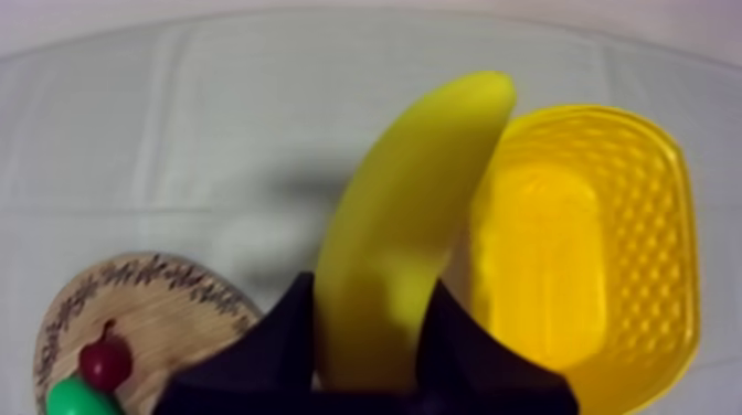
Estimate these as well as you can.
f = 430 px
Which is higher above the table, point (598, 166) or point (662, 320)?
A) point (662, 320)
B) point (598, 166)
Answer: A
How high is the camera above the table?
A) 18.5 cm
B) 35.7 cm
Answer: B
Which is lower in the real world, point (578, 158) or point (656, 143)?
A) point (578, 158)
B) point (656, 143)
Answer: A
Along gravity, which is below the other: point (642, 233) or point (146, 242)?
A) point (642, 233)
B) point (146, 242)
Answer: B
